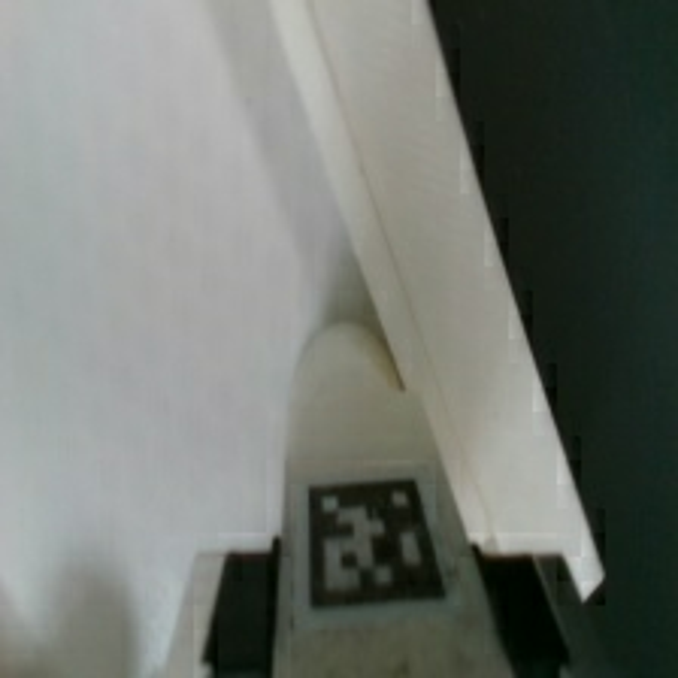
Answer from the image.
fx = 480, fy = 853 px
Which has the larger depth value, point (316, 95) or point (104, 204)?
[A] point (316, 95)
[B] point (104, 204)
B
Does point (476, 349) appear closer to the camera than point (158, 391) in this picture?
[A] Yes
[B] No
A
Tell me the distance between point (158, 391) and point (155, 107).
[A] 0.02 metres
[B] 0.04 metres
B
How far back from the lens is point (516, 494)?
[A] 0.12 metres
[B] 0.06 metres
A
Distance from camera to point (661, 222): does it exceed 0.061 metres?
[A] No
[B] Yes
B
Depth estimate for point (155, 107), please.
[A] 0.23 metres
[B] 0.12 metres
[C] 0.07 metres
B
Using depth, how far is point (661, 222) from point (516, 494)?
[A] 0.01 metres
[B] 0.02 metres
[C] 0.06 metres
[D] 0.04 metres
C
